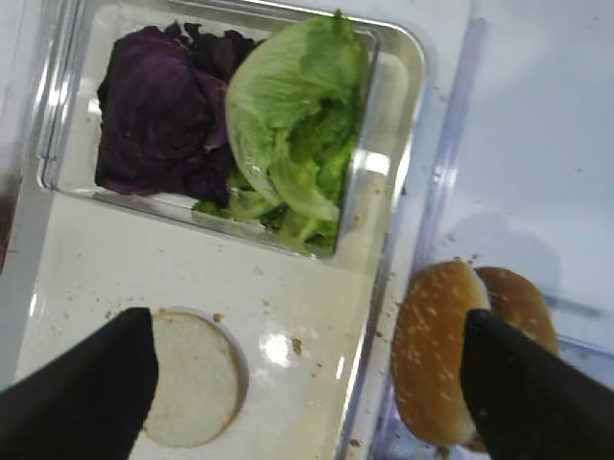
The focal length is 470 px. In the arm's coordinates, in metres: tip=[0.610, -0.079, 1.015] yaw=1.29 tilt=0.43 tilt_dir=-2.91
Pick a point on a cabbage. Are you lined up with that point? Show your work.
Cabbage: pixel (163, 88)
Where the gripper would land: (371, 263)
Gap right in the image ≈ -0.123 m
Gap up in the image ≈ 0.108 m
Image right, in the arm's axes = (cos(yaw), sin(yaw)) = (cos(1.29), sin(1.29)) = (0.277, 0.961)
Image up, in the arm's axes = (-sin(yaw), cos(yaw)) = (-0.961, 0.277)
Move = gap right * image right + gap up * image up = -0.123 * (0.277, 0.961) + 0.108 * (-0.961, 0.277) = (-0.138, -0.088) m
New position = tip + move = (0.610, -0.079) + (-0.138, -0.088) = (0.472, -0.167) m
Distance to move = sqrt((-0.138)^2 + (-0.088)^2) = 0.164 m
Lined up (within 0.02 m)? 0.164 >= 0.02, so no
